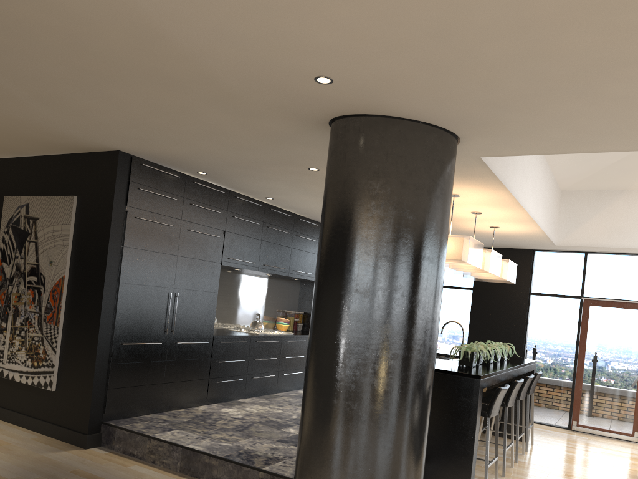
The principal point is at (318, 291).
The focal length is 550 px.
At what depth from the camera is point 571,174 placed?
7435 millimetres

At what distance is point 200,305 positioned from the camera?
6125mm

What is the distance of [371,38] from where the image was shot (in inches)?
96.6

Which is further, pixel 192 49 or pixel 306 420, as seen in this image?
pixel 306 420

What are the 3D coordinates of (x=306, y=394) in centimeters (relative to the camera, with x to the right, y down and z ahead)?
(-8, 66, 353)

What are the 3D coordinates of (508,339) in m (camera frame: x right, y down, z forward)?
(3.06, 0.76, 8.86)

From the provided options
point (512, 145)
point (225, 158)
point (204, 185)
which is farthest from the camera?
point (204, 185)

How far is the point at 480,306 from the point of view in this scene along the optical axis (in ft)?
29.9

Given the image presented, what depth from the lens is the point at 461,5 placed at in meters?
2.12

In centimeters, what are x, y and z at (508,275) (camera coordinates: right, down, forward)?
(231, -20, 671)

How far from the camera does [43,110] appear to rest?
13.3 feet

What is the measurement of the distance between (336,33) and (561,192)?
6.70 m

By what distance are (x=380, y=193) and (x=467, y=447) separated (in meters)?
2.44

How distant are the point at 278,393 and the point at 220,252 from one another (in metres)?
2.34

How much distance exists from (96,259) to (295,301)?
14.4ft

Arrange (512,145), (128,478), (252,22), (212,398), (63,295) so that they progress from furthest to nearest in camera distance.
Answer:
(212,398) > (63,295) > (128,478) > (512,145) > (252,22)

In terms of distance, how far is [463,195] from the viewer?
5435 mm

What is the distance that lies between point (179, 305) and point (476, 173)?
129 inches

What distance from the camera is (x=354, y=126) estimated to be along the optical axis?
136 inches

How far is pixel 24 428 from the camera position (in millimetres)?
5425

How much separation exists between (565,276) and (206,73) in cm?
720

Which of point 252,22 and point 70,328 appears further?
point 70,328

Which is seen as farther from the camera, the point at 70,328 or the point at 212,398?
the point at 212,398
